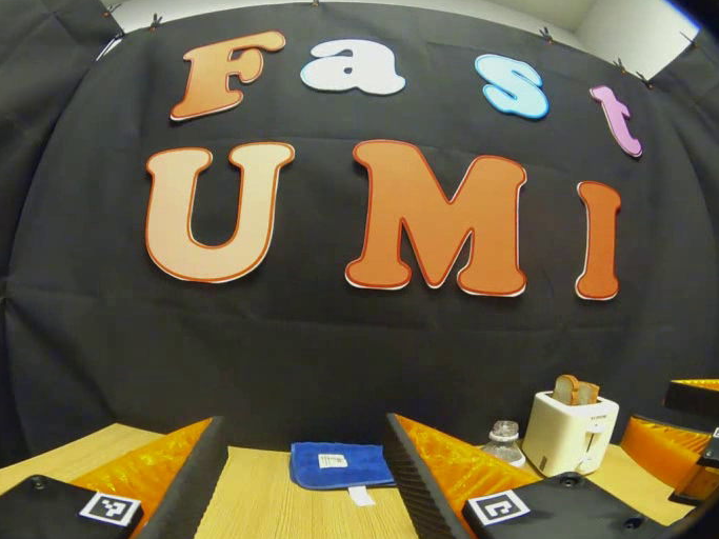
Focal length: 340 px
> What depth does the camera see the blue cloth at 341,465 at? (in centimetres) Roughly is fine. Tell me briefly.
Around 52cm.
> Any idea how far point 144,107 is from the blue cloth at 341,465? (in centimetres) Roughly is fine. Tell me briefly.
About 96cm.
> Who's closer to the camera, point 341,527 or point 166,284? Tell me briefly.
Point 341,527, by the look of it.
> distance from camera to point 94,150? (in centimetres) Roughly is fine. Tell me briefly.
Estimated at 54cm.
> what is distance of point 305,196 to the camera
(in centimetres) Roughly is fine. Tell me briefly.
Roughly 61cm.
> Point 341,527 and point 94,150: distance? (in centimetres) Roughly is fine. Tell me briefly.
Around 95cm, point to point.
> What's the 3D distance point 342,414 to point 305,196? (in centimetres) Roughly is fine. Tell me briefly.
Looks like 49cm.
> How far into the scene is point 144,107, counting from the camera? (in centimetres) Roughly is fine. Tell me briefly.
Close to 58cm.
